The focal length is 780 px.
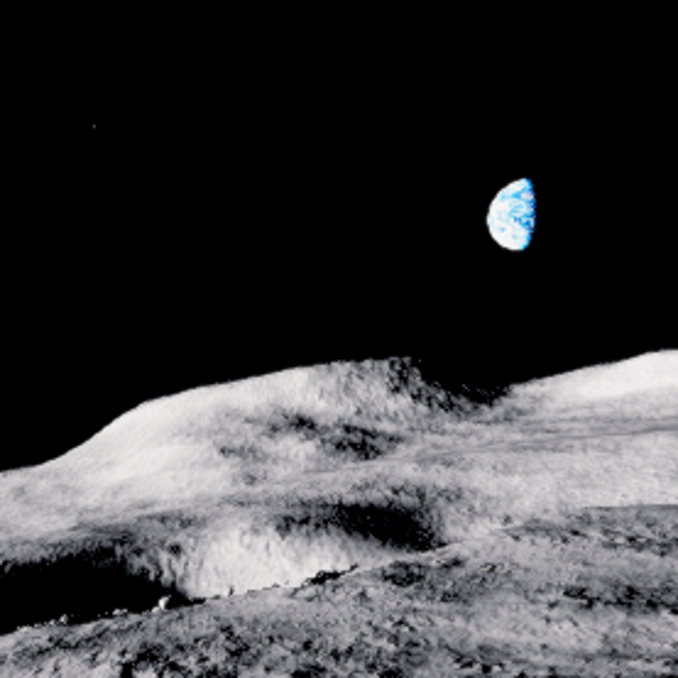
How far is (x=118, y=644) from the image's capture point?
42502 mm

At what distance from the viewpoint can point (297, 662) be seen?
3444 cm

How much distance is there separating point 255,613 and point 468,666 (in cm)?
2136

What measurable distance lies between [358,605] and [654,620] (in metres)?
17.2

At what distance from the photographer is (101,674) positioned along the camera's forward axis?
35499 mm

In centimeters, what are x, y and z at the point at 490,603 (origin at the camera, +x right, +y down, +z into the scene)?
(744, 1445, 4512)

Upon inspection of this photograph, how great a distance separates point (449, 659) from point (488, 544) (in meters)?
34.1

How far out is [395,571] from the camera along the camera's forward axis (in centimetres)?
5805

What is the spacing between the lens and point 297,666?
110 feet

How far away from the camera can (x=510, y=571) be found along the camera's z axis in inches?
2111

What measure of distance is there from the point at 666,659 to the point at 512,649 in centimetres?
631

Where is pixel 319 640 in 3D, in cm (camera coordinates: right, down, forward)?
(-144, 1462, 3851)

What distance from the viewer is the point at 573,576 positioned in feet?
164

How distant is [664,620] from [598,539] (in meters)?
26.3

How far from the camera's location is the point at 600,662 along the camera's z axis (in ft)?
97.5

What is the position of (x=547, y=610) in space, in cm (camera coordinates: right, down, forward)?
(929, 1323, 4079)

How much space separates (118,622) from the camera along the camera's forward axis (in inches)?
1979
